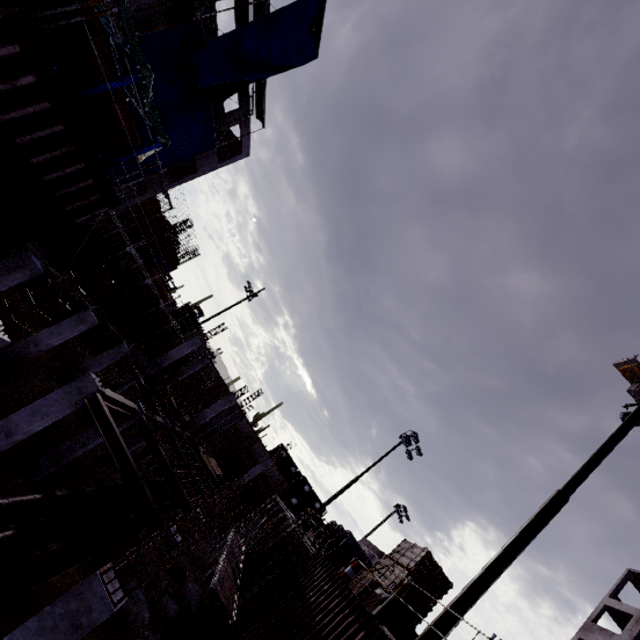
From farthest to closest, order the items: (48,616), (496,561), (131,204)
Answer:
(131,204) > (496,561) > (48,616)

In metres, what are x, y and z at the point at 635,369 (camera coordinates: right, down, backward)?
(41.63, 6.47, -51.53)

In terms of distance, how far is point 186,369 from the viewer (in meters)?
31.0

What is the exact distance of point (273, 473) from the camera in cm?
5417

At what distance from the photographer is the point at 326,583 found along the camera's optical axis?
1261cm

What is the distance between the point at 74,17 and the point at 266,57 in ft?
59.7

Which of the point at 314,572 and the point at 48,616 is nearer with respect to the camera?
the point at 48,616

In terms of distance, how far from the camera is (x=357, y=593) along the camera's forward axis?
12.6m

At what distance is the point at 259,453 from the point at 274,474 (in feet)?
13.9

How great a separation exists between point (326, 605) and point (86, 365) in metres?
17.3

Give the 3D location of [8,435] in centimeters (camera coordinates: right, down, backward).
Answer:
(-873, 322, -1001)

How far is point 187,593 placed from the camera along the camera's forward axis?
16511 millimetres

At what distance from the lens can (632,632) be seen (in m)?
32.5

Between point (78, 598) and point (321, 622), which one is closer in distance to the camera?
point (78, 598)

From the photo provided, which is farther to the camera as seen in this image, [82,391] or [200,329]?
[200,329]

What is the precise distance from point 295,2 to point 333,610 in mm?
26890

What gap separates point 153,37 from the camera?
16.9 metres

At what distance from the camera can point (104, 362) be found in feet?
67.6

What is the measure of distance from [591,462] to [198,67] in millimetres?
23562

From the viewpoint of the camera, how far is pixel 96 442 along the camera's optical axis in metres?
14.9

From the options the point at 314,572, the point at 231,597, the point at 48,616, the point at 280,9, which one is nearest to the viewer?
the point at 48,616

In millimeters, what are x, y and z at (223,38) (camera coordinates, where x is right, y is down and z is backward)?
(-5077, -14571, -18661)

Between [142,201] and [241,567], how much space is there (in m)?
25.6
